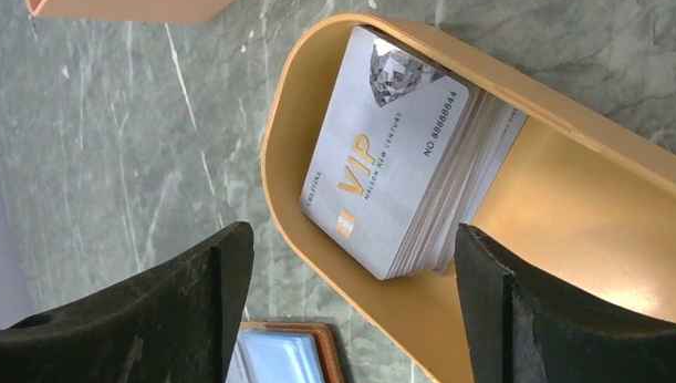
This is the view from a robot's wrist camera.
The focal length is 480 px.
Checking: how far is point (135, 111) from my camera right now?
37.0 cm
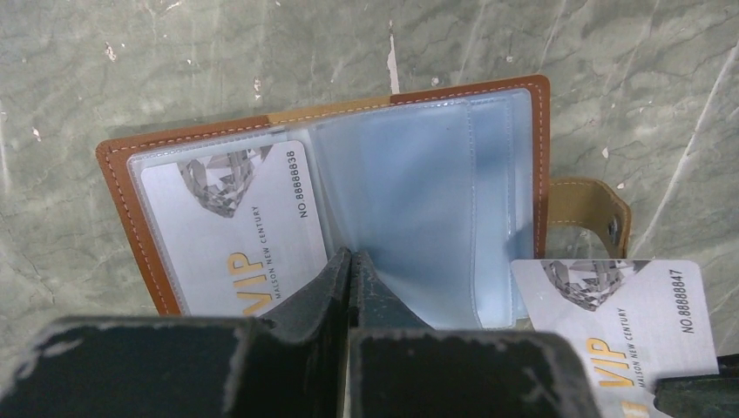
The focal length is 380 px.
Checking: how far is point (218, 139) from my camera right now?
13.0 cm
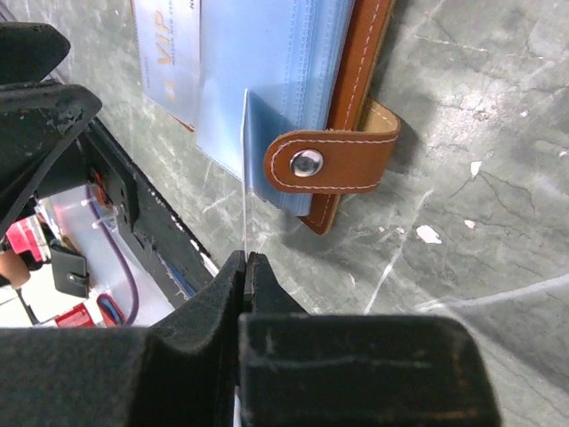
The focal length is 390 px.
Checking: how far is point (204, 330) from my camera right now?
7.3 cm
